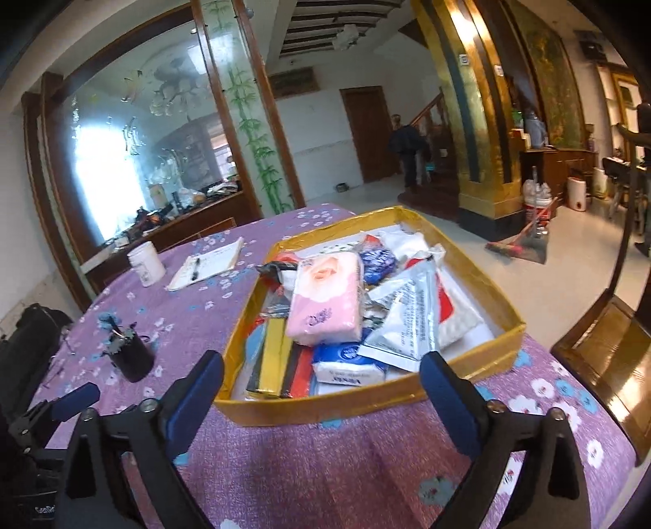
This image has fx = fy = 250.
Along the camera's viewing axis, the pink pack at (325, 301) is 19 cm out.
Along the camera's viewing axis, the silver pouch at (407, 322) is 17 cm out.
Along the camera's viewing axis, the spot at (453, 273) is 25 cm out.
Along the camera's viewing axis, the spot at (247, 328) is 25 cm out.
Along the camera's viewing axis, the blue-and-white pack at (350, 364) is 17 cm out.
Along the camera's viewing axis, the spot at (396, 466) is 12 cm out.
